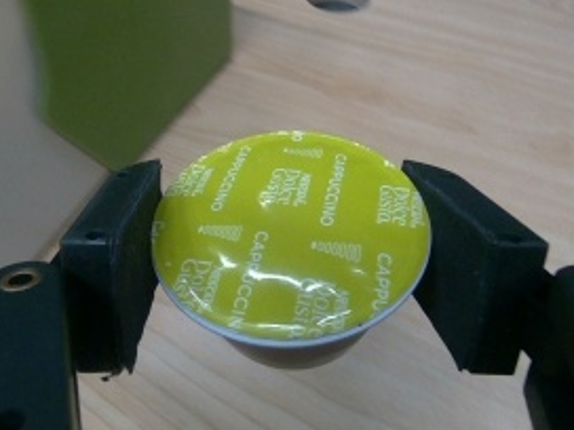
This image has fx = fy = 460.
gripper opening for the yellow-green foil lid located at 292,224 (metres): 0.05
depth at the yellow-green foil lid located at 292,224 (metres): 0.08
